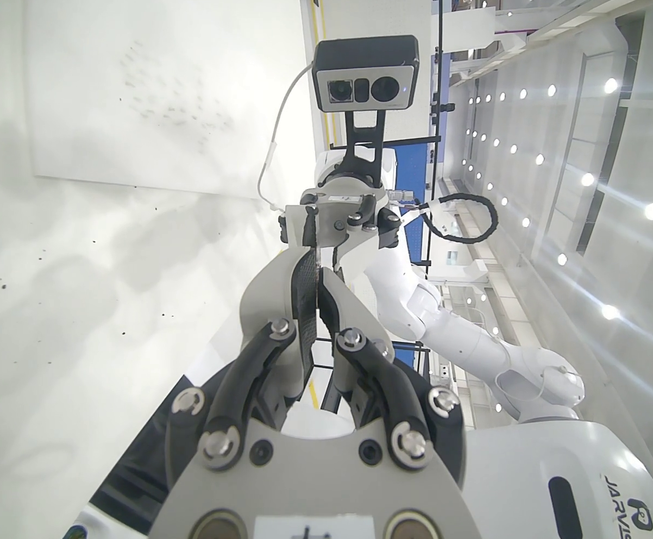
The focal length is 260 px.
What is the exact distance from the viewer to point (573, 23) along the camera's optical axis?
116.92 inches

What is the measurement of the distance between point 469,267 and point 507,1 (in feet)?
14.999

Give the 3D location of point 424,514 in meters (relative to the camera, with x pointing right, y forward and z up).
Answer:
(0.020, 0.049, -0.050)

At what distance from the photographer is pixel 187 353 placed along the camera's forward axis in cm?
28.6

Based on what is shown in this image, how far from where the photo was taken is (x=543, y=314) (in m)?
4.543

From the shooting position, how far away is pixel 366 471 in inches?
2.17

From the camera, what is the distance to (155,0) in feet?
0.669

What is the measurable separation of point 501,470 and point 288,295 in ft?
1.347

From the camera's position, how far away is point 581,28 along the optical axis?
308.0 centimetres

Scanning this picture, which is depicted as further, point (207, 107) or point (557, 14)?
point (557, 14)

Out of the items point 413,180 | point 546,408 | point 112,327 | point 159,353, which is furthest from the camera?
point 413,180

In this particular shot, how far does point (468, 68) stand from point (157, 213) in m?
6.767

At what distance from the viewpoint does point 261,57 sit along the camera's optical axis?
37.6cm

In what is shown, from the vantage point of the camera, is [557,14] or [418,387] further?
[557,14]

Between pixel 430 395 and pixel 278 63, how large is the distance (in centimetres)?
53.8

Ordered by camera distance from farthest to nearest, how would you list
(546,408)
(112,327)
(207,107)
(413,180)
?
1. (413,180)
2. (546,408)
3. (207,107)
4. (112,327)

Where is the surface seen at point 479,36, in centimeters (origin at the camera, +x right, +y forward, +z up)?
(212.8, 341.3, 324.5)

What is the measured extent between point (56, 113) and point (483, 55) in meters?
6.826

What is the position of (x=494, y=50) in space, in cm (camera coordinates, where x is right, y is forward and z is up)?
(308.2, 450.8, 400.6)

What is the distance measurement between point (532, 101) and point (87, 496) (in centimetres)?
638.5

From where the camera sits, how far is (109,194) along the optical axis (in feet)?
0.633

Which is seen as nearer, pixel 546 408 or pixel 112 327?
pixel 112 327

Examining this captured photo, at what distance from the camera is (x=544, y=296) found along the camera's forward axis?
450.3cm
